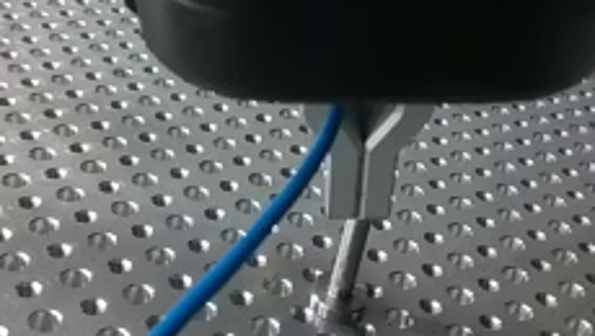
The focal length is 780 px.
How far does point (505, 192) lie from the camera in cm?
33.7

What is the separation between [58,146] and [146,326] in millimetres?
103

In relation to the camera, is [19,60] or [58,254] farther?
[19,60]

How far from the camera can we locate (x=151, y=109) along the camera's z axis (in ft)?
1.117

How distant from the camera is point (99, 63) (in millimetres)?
369

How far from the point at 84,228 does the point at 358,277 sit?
0.093m

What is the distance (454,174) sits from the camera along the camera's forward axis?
0.339m

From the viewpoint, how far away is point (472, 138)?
370mm

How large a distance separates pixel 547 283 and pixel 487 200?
2.19 inches

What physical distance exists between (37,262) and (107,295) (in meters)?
0.026

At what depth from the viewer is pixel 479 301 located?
0.874 feet

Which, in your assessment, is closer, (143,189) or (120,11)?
(143,189)

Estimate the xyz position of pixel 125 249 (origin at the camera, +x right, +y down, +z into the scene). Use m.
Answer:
(-0.056, 0.027, 0.257)

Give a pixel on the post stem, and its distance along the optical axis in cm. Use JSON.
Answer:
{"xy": [345, 275], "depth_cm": 24.3}

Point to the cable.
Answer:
(223, 275)

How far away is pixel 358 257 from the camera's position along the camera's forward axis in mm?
240

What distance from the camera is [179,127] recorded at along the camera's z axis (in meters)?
0.331

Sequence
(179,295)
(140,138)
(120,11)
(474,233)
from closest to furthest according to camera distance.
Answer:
(179,295) < (474,233) < (140,138) < (120,11)

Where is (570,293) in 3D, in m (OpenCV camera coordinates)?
(0.098, 0.045, 0.284)
